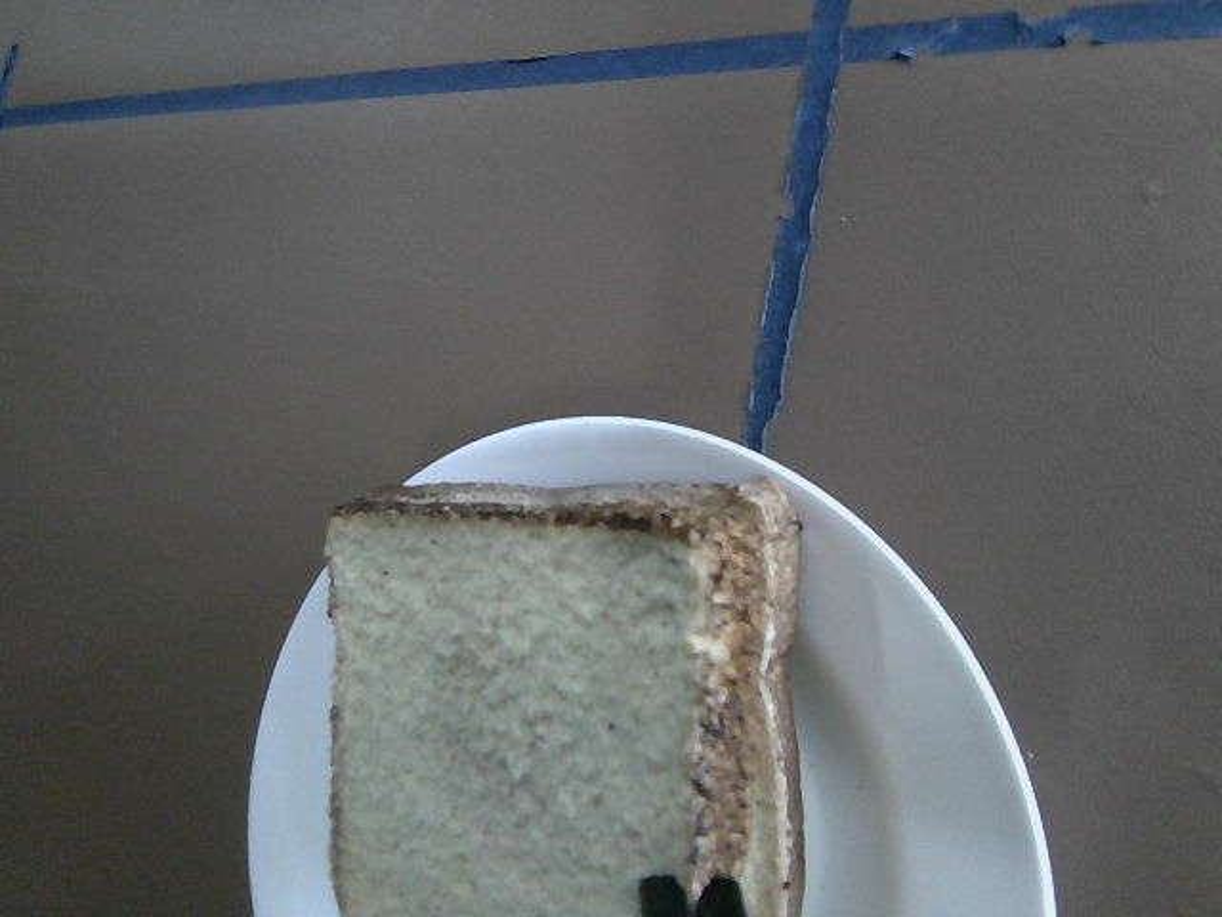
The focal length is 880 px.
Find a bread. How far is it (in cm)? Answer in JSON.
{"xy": [562, 725], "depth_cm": 15.8}
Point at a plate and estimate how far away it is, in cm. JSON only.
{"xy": [923, 816], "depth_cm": 18.1}
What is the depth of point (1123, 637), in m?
0.188
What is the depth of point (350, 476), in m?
0.288
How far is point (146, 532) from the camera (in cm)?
32.9
